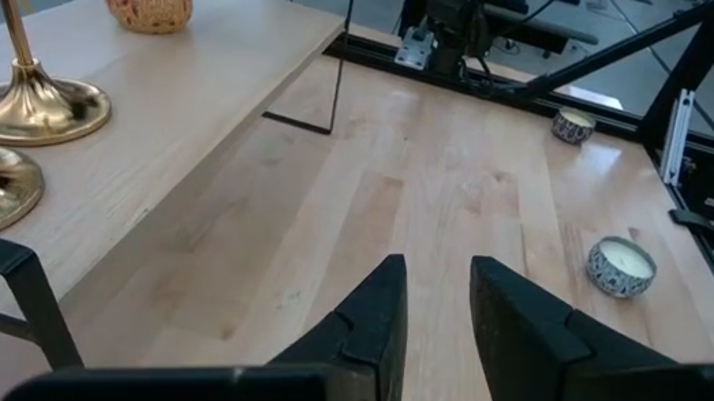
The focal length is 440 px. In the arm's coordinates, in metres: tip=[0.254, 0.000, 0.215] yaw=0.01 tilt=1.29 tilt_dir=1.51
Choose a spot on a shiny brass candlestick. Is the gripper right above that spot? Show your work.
Shiny brass candlestick: pixel (37, 111)
Spot straight below the gripper: below the image
Error right in the image ≈ -0.187 m
Error up in the image ≈ 0.133 m
Image right, in the arm's axes = (cos(yaw), sin(yaw)) = (cos(0.01), sin(0.01)) = (1.000, 0.010)
Image up, in the arm's axes = (-sin(yaw), cos(yaw)) = (-0.010, 1.000)
Move = error right × image right + error up × image up = -0.187 × (1.000, 0.010) + 0.133 × (-0.010, 1.000) = (-0.188, 0.131) m
New position = tip + move = (0.254, 0.000) + (-0.188, 0.131) = (0.066, 0.131) m
Length of the move = √((-0.188)² + 0.131²) = 0.229 m
Lined up (within 0.02 m)? 0.229 ≥ 0.02, so no
